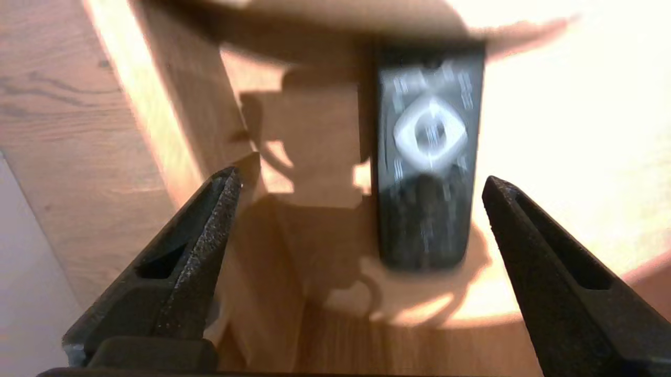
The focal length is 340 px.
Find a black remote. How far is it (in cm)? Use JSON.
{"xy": [430, 77], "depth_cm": 15.6}
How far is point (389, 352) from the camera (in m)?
0.204
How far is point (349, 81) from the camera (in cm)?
17.2
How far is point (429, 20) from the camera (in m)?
0.159
